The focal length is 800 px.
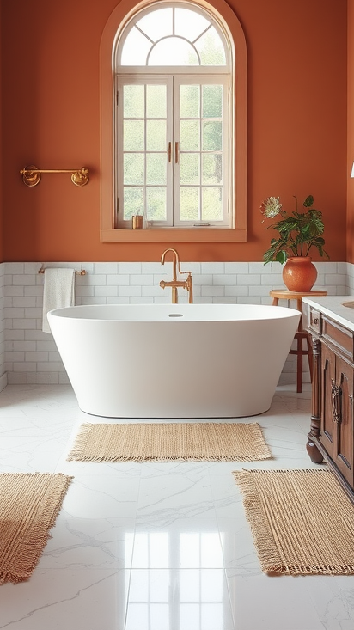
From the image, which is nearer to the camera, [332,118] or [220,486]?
[220,486]

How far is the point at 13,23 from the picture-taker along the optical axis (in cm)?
573

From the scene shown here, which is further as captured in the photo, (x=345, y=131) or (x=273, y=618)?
(x=345, y=131)

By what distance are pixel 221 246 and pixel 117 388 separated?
5.15ft

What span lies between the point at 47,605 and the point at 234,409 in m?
2.51

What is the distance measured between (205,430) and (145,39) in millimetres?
2987

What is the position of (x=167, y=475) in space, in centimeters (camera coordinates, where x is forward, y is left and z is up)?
(392, 5, -78)

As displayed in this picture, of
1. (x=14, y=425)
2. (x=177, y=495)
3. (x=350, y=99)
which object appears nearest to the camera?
(x=177, y=495)

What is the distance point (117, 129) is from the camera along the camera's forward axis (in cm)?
592

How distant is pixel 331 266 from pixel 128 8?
7.83ft

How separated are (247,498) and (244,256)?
8.78 feet

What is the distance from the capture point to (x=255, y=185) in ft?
19.2

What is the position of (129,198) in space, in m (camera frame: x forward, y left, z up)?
(6.01, 0.36, 0.88)

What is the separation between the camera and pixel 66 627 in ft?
8.07

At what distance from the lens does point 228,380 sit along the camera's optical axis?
191 inches

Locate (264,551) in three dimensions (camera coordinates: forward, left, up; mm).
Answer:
(3007, -322, -870)

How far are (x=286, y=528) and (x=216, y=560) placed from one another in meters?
0.40

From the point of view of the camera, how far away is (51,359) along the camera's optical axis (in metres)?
5.96

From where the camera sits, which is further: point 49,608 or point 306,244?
point 306,244

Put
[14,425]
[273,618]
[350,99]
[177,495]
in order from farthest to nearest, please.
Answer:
[350,99] > [14,425] > [177,495] > [273,618]

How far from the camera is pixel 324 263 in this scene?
5.91 metres

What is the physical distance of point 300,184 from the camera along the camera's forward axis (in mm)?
5857

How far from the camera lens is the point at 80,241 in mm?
5909
